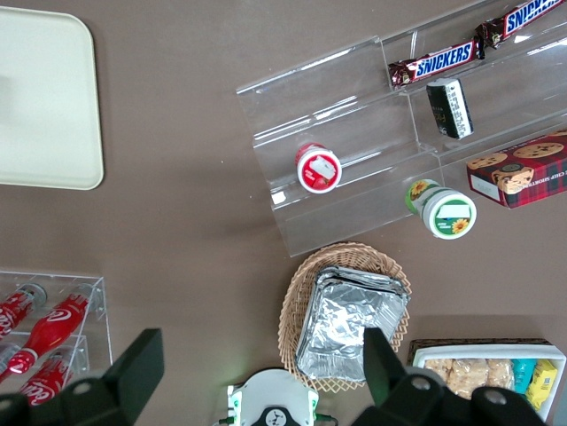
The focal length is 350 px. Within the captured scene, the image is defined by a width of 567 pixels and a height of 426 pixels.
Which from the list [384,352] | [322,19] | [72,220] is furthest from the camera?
[72,220]

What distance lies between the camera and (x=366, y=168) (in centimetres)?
58.3

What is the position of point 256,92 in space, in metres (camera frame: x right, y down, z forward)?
(-0.050, -0.180, 0.537)

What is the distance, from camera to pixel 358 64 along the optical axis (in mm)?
534

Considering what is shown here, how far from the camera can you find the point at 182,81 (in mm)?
530

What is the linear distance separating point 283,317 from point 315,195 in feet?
0.730

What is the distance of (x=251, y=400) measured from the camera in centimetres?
66.4

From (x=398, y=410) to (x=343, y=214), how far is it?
423 millimetres

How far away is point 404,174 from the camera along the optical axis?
21.23 inches

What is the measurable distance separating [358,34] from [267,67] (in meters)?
0.144

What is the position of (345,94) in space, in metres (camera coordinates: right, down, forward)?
(0.087, -0.180, 0.545)

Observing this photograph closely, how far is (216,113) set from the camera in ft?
1.799

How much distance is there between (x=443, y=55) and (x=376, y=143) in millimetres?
159

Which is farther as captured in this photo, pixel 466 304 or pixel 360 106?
pixel 466 304

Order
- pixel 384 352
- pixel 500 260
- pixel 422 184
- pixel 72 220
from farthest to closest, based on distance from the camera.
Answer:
pixel 500 260 > pixel 72 220 > pixel 422 184 > pixel 384 352

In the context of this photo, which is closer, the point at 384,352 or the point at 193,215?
the point at 384,352

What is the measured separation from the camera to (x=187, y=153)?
566 mm

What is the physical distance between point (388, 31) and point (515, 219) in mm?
392

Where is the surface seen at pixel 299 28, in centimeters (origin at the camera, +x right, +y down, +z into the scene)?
(1.6, -26.5, 51.5)

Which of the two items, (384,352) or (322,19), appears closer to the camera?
(384,352)

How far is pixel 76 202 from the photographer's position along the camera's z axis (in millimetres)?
584

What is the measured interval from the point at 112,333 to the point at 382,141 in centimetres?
59.8

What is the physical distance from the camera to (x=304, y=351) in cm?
59.1
